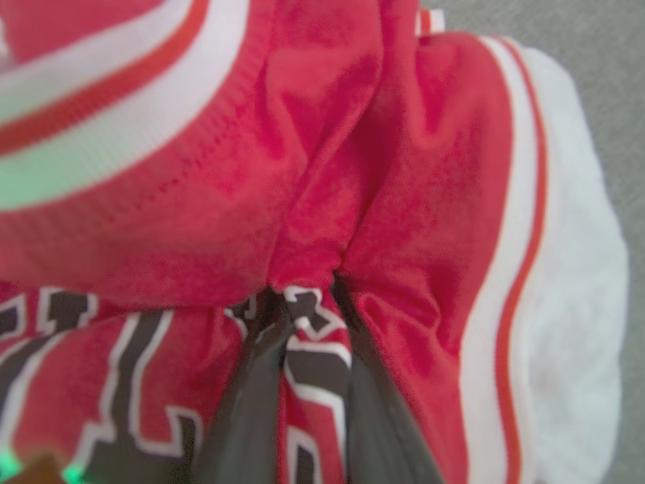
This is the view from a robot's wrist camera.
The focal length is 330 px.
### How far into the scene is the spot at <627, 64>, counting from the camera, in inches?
5.5 in

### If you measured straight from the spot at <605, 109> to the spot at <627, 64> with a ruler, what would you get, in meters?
0.029 m

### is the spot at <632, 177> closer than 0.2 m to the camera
yep

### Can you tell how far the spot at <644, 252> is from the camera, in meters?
0.137 m

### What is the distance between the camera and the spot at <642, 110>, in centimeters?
14.0 cm

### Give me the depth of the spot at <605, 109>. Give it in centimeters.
13.6 cm

